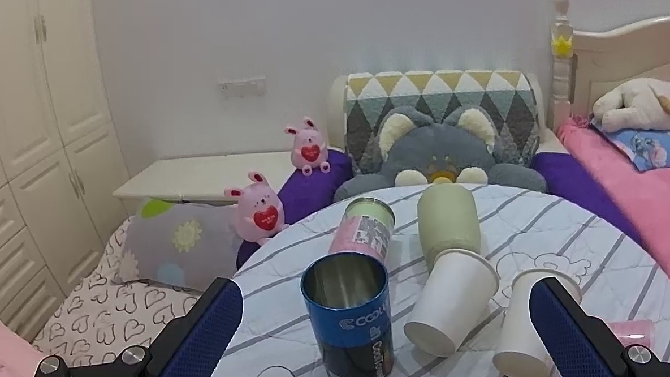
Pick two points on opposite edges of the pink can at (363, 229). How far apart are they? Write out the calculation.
True size ≈ 5.9 cm
Endpoints: (341, 222), (390, 237)
Size in the image = √((390 - 341)² + (237 - 222)²) = 51 px
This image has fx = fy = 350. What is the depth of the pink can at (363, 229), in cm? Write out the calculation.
Depth = focal length × true size / size in the image = 350 × 5.9 / 51 = 40.5 cm
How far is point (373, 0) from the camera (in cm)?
116.3
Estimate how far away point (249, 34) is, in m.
1.268
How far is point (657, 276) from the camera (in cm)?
32.0
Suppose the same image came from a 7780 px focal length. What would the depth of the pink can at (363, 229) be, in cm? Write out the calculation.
Depth = focal length × true size / size in the image = 7780 × 5.9 / 51 = 900.0 cm
